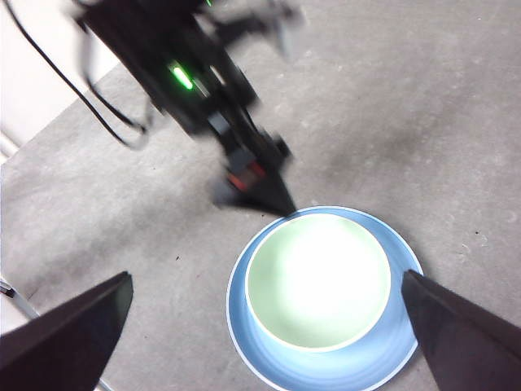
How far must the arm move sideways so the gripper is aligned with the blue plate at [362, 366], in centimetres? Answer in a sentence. Laterally, the blue plate at [362, 366] lies away from the gripper tips by 8.8 centimetres right.
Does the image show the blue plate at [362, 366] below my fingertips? Yep.
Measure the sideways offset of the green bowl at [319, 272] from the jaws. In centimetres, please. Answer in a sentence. The TCP must translate sideways to align with the green bowl at [319, 272], by 5.6 centimetres right.
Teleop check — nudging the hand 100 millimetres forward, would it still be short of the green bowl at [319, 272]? yep
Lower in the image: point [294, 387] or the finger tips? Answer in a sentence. Point [294, 387] is lower in the image.
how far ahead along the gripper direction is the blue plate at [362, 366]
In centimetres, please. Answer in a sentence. Looking down the gripper's axis, the fingertips are behind the blue plate at [362, 366] by 15.5 centimetres.
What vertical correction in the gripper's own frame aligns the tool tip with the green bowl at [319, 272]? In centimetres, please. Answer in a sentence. The TCP, moving up or down in the end effector's frame to center on the green bowl at [319, 272], needs to go 15.0 centimetres down.
